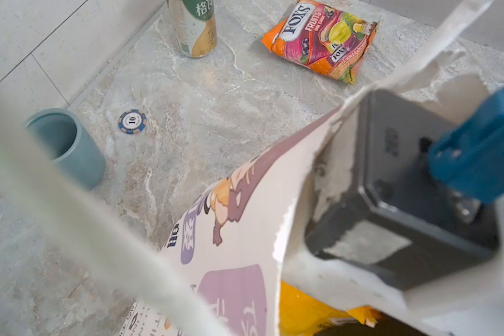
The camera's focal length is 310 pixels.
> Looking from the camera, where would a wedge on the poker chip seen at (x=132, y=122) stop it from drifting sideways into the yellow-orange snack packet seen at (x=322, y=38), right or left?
right
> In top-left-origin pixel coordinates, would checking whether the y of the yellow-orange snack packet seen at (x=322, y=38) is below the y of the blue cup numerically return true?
yes
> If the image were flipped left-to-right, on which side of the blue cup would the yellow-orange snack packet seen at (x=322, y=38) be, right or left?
left
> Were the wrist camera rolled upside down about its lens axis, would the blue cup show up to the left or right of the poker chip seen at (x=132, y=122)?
right
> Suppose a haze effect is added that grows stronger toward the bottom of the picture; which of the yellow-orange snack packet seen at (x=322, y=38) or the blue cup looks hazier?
the blue cup
